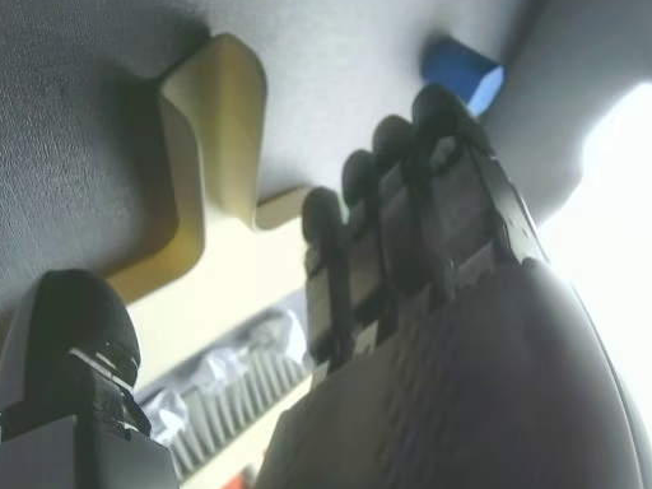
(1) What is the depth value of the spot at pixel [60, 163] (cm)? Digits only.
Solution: 13.7
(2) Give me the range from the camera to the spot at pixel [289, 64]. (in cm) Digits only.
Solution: 17.6
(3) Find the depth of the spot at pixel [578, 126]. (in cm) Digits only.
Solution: 30.7
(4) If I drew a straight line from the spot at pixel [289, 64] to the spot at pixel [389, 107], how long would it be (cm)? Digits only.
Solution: 8.8
